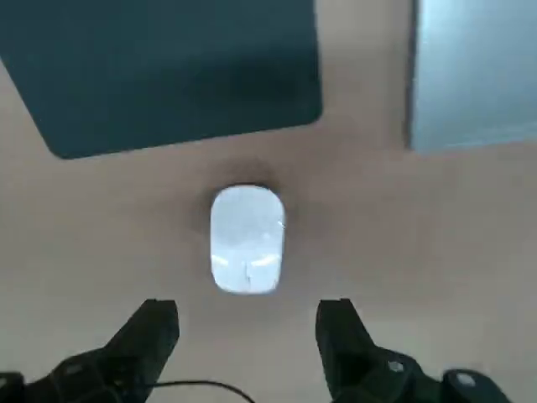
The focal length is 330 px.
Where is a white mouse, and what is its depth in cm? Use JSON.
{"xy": [247, 211], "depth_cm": 24.7}
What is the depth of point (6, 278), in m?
0.31
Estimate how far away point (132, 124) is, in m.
0.23
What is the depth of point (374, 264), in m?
0.29
